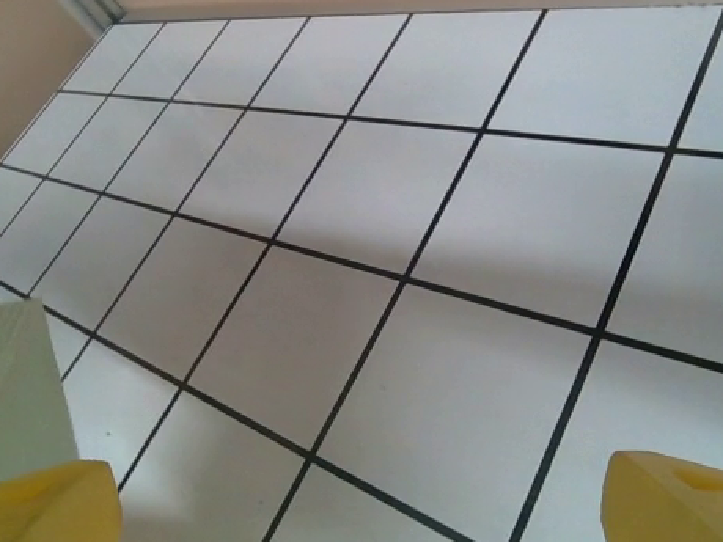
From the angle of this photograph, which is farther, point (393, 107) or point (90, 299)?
point (90, 299)

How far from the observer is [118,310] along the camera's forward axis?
41.3 cm

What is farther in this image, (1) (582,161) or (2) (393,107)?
(2) (393,107)

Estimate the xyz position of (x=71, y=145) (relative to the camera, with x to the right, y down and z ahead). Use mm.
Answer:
(-271, -117, 568)

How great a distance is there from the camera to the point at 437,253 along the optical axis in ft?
1.063

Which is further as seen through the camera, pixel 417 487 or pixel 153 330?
pixel 153 330

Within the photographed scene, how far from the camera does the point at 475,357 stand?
11.20 inches

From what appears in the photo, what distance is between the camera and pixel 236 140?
1.493 feet

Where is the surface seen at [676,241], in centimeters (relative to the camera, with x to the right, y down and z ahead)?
(13.7, -1.3, 27.2)

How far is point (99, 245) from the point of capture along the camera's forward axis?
1.514ft

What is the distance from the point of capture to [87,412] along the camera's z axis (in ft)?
1.232

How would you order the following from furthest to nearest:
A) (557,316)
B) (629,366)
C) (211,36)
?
(211,36) > (557,316) > (629,366)

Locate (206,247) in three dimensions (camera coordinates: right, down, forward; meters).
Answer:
(-0.102, -0.016, 0.407)

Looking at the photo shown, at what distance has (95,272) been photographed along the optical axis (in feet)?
1.466

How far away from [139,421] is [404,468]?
0.167 m

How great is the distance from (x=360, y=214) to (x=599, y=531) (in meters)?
0.204

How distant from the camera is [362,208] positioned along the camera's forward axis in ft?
1.194

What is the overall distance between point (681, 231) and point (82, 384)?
0.349m

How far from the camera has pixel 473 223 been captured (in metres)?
0.323

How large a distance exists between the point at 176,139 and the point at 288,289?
0.209 meters

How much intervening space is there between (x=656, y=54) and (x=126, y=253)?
1.178 feet

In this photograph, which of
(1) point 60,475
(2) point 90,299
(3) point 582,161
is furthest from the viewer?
(2) point 90,299

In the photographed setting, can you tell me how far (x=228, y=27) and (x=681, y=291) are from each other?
448mm
